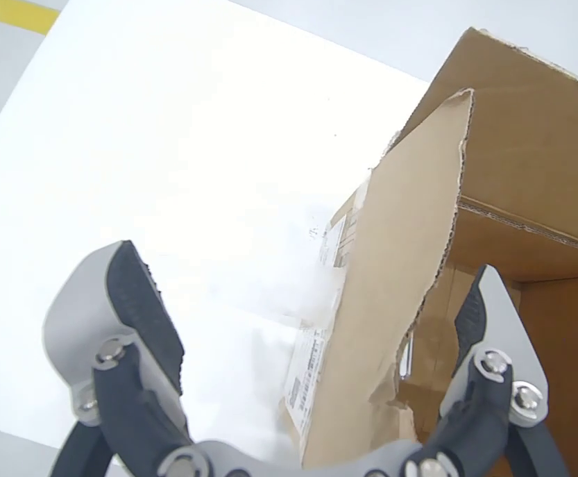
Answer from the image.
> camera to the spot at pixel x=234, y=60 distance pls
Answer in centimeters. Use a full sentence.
The spot at pixel x=234, y=60 lies at roughly 45.7cm from the camera.
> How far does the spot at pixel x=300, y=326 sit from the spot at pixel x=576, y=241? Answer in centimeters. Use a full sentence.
Taking depth into account, the spot at pixel x=576, y=241 and the spot at pixel x=300, y=326 are 29.9cm apart.
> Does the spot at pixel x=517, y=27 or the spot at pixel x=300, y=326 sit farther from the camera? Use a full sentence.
Of the spot at pixel x=517, y=27 and the spot at pixel x=300, y=326, the one with the larger depth is the spot at pixel x=517, y=27.
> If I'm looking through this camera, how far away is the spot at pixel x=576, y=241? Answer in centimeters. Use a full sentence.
The camera is separated from the spot at pixel x=576, y=241 by 28.9cm.
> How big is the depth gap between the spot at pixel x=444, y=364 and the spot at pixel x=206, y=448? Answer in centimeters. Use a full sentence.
Seen from the camera, the spot at pixel x=444, y=364 lies further off than the spot at pixel x=206, y=448 by about 34.3cm.
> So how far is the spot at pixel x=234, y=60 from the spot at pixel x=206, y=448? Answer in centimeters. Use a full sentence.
Measured in 3D, the distance from the spot at pixel x=234, y=60 to the spot at pixel x=206, y=448 is 48.7cm.
